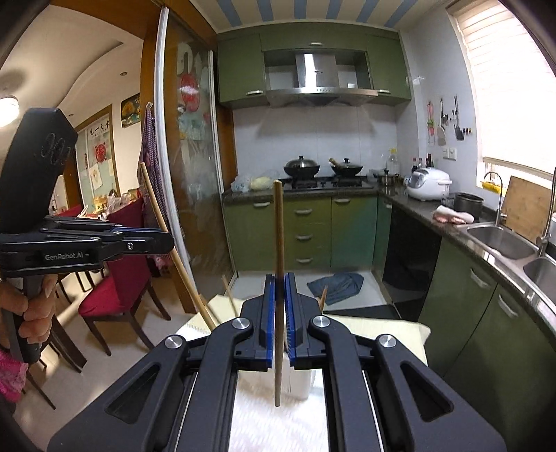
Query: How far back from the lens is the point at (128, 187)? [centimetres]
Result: 236.5 centimetres
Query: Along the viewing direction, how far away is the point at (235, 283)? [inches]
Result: 76.5 inches
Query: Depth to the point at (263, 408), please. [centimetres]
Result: 28.9 centimetres
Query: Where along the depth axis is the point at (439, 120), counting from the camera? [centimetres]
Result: 118.4 centimetres
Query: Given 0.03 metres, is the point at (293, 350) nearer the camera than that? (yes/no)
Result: no
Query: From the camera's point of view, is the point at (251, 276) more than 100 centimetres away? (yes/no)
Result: yes
